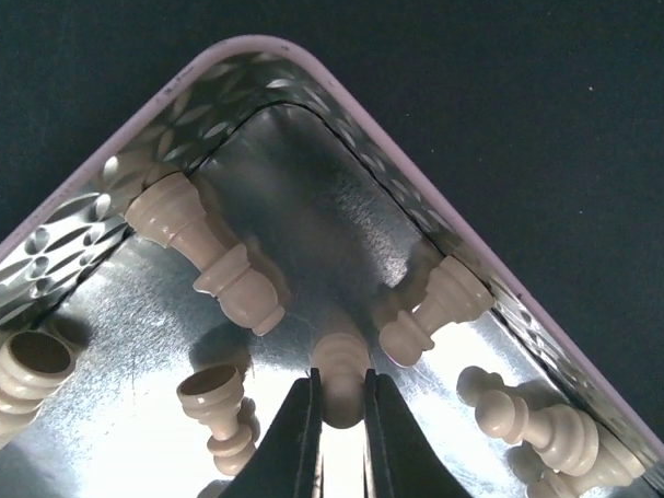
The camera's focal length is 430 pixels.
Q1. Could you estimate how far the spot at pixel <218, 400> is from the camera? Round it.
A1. about 4in

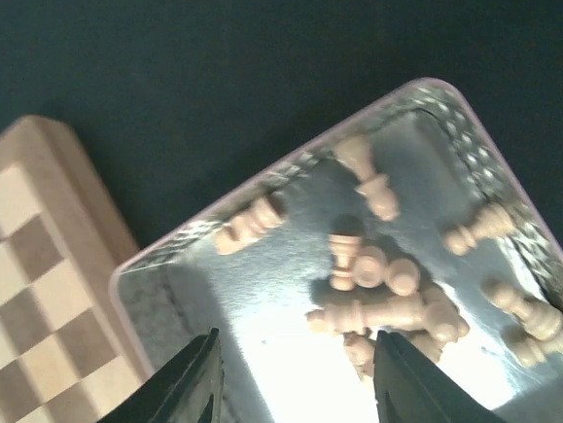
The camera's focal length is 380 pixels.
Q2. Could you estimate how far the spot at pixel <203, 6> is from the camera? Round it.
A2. about 9in

